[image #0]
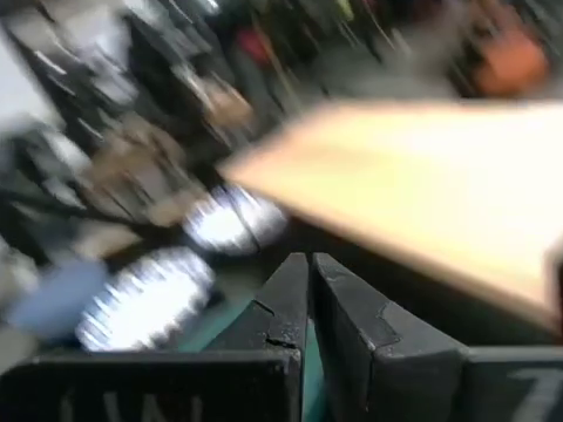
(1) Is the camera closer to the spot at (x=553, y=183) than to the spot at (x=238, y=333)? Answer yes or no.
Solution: no
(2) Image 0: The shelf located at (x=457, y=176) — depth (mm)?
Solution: approx. 214 millimetres
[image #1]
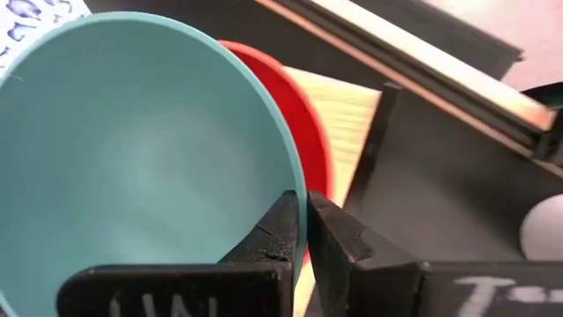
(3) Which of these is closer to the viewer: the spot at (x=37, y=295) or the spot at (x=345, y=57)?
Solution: the spot at (x=37, y=295)
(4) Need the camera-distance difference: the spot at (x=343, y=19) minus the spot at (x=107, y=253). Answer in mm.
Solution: approx. 203 millimetres
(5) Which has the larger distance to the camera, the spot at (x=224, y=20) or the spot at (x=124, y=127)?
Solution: the spot at (x=224, y=20)
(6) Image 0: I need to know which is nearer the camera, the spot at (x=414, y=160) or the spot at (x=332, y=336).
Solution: the spot at (x=332, y=336)
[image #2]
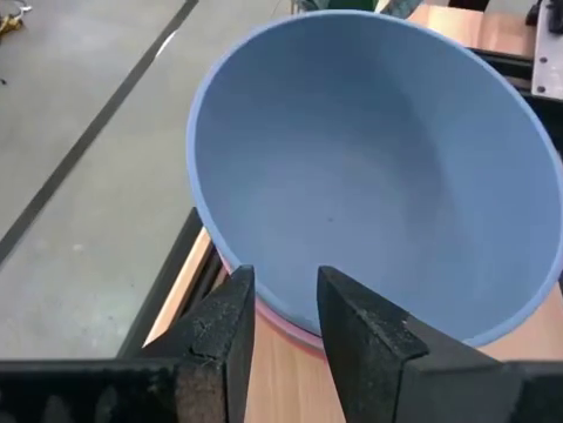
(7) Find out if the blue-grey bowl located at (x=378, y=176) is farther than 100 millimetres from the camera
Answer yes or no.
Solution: yes
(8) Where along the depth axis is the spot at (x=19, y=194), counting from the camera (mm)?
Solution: approx. 1512 millimetres
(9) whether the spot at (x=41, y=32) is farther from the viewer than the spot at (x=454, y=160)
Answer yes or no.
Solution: yes
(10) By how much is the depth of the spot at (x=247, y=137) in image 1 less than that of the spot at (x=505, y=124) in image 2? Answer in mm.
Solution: 56 millimetres
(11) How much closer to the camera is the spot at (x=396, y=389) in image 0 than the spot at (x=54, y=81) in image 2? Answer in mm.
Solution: 1784 millimetres
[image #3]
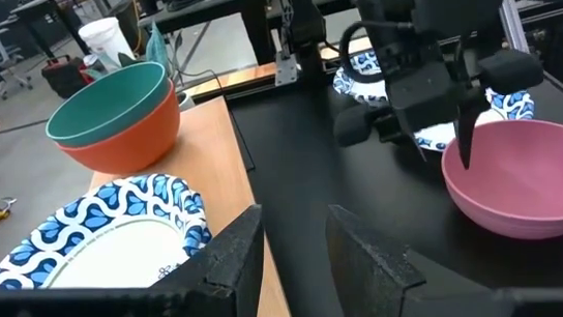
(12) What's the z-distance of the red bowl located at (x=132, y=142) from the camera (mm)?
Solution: approx. 357 millimetres
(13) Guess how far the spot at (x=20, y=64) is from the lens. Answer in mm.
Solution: approx. 4977 millimetres
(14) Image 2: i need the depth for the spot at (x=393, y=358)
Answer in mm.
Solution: approx. 62 millimetres
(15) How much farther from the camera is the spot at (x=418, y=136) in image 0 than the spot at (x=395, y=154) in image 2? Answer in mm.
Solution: 44 millimetres
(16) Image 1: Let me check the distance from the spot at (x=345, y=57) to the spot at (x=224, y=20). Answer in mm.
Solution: approx. 175 millimetres
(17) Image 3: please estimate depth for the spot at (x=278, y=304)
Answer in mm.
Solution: approx. 231 millimetres
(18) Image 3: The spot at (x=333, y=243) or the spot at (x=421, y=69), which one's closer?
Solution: the spot at (x=333, y=243)
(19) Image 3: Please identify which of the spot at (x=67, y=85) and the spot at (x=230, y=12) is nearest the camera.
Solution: the spot at (x=230, y=12)
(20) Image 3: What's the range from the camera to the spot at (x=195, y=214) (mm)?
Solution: approx. 243 millimetres
